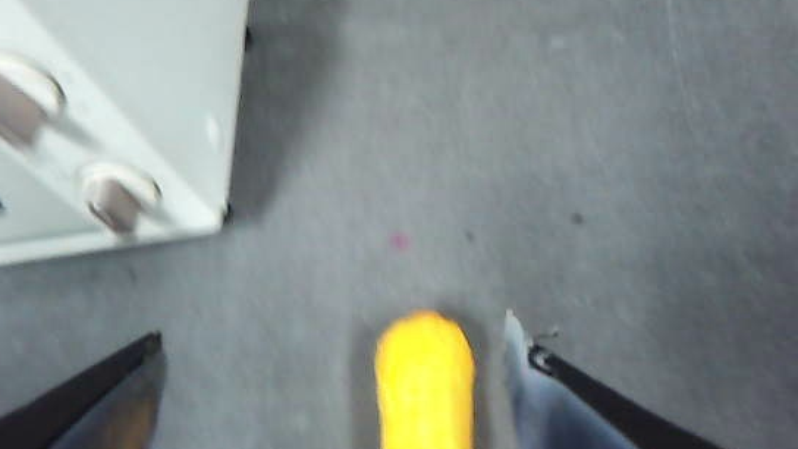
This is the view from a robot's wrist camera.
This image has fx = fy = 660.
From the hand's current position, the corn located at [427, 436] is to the right.
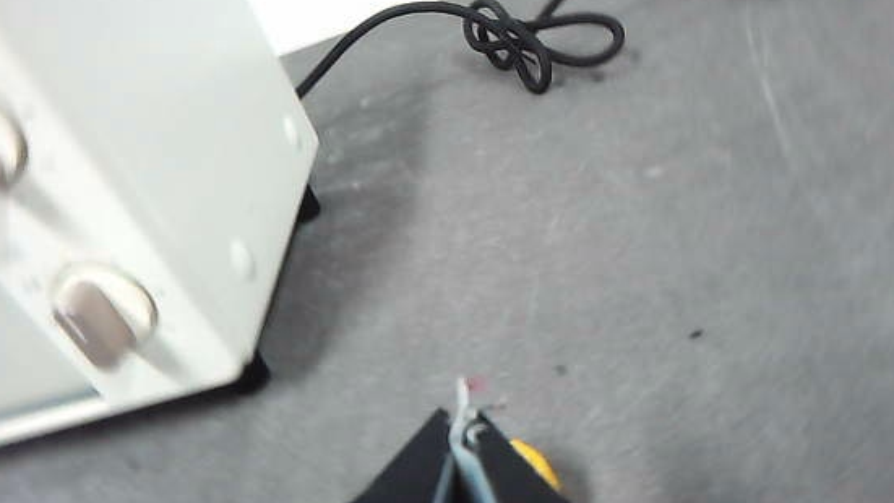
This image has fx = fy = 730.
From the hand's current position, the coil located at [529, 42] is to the right.
